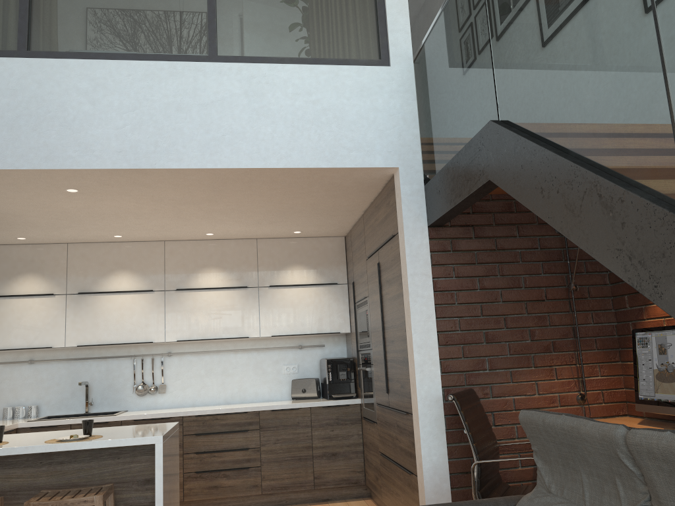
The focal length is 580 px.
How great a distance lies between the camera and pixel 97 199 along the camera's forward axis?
4.06m

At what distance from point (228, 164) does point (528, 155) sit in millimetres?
1889

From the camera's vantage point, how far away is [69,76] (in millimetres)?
3536

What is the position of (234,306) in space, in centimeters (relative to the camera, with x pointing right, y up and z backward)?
(-97, -50, -548)

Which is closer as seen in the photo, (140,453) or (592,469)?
(592,469)

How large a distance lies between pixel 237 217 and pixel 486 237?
6.75 feet

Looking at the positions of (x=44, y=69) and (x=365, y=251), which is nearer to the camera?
(x=44, y=69)

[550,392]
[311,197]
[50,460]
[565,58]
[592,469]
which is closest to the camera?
[592,469]

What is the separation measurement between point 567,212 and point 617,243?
0.30 meters

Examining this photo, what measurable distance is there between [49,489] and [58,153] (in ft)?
6.23

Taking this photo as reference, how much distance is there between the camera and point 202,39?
376 cm

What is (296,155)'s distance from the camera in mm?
3663

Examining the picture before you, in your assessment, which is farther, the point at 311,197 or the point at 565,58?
the point at 311,197

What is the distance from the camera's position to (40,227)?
4750 mm

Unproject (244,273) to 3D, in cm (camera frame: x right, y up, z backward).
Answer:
(-89, -19, -556)

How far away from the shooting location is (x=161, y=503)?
3.18 meters

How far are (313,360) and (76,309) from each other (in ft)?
7.39

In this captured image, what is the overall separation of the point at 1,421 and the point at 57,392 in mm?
534

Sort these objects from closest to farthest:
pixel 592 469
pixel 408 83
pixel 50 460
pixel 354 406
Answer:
1. pixel 592 469
2. pixel 50 460
3. pixel 408 83
4. pixel 354 406

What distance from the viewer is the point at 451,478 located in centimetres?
344

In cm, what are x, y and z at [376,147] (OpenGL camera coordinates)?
(25, 68, -375)

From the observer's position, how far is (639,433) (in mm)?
1536

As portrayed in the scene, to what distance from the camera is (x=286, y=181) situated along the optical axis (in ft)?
12.8
